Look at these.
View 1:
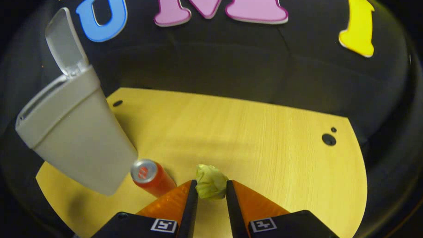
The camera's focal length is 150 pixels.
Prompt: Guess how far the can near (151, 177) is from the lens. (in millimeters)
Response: The depth of the can near (151, 177) is 193 millimetres.

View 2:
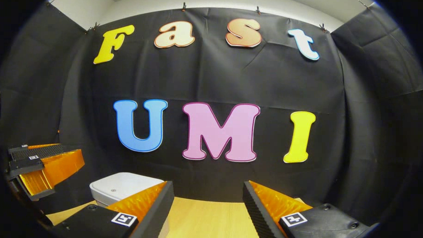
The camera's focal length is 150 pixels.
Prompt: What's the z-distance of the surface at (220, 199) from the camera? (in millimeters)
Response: The image puts the surface at (220, 199) at a depth of 716 millimetres.

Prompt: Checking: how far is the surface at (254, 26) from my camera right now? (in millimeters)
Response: Along the camera's viewing axis, the surface at (254, 26) is 699 millimetres out.

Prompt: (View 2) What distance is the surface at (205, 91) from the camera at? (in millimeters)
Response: The distance between the lens and the surface at (205, 91) is 683 millimetres.

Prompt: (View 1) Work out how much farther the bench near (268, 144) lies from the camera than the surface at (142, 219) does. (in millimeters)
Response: The additional distance from the camera to the bench near (268, 144), beyond the surface at (142, 219), is 310 millimetres.

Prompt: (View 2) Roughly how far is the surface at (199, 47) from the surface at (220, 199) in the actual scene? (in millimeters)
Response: The vector from the surface at (199, 47) to the surface at (220, 199) has a length of 951 millimetres.

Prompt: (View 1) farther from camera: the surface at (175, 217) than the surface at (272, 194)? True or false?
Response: False.

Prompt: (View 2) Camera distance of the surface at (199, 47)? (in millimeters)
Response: Looking through the camera, the surface at (199, 47) is about 700 millimetres away.

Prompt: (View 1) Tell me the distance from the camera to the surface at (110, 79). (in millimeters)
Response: The surface at (110, 79) is at a depth of 594 millimetres.

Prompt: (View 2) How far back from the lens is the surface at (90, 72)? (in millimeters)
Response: The surface at (90, 72) sits 672 millimetres from the camera.

